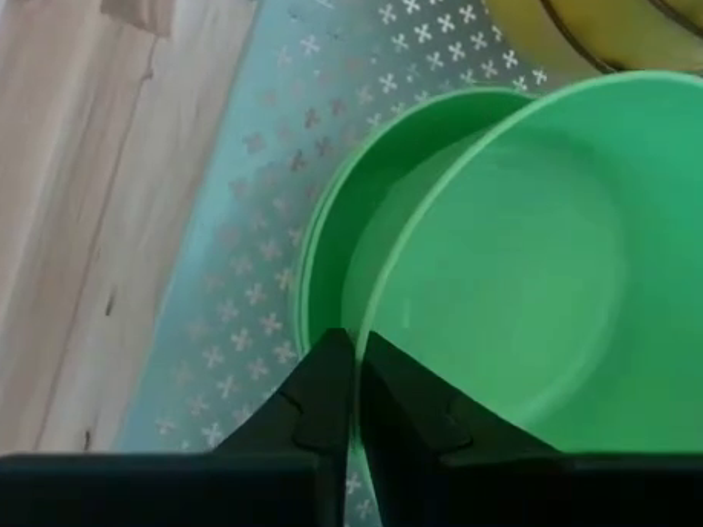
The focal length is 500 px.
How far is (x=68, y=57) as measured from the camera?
0.847 ft

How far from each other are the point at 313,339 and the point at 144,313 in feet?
0.62

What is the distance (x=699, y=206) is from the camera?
0.441 feet

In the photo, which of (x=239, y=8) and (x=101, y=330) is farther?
(x=239, y=8)

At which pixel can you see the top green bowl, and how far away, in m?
(579, 261), 0.146 m

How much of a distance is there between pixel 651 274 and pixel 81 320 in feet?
0.86

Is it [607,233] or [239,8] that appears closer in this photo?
[607,233]

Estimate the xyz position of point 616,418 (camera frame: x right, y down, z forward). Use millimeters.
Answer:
(73, 43, 145)

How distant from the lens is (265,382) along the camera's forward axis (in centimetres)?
16.9

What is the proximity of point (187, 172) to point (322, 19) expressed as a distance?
144mm

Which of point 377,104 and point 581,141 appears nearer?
point 581,141

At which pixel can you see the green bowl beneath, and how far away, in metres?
(325,253), 0.129 metres

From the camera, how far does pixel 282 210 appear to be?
0.17m

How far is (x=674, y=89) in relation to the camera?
0.11 metres

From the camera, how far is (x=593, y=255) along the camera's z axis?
0.15 m

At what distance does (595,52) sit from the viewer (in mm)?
157

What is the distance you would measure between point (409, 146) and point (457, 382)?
67mm

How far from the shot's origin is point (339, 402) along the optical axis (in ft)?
0.24

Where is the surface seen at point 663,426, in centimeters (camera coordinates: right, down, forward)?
(8.2, 4.3, 13.9)
